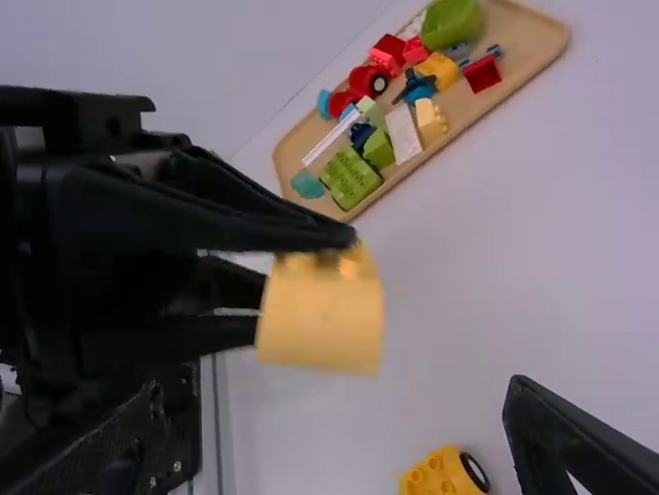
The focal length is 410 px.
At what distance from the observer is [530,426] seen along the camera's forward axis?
8.1cm

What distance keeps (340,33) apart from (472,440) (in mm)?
673

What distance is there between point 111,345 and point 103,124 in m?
0.077

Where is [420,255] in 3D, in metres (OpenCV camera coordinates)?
(0.089, 0.003, 0.403)

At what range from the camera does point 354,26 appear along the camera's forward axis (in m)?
0.705

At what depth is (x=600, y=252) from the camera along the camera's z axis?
30.0 cm

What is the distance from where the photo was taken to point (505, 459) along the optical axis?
27.5cm

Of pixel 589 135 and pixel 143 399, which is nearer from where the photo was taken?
pixel 143 399

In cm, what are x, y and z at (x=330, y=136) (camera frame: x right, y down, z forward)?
(-0.1, -15.2, 53.0)

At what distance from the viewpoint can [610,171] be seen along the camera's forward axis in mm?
324

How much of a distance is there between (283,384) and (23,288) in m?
0.345

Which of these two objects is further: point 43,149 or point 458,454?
point 458,454

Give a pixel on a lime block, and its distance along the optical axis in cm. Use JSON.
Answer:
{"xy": [349, 177], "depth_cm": 49.5}

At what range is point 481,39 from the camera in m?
0.497

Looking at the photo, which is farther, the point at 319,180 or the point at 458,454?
the point at 319,180

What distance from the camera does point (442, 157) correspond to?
44.8cm

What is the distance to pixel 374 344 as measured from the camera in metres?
0.104

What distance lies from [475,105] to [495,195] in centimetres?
12.9
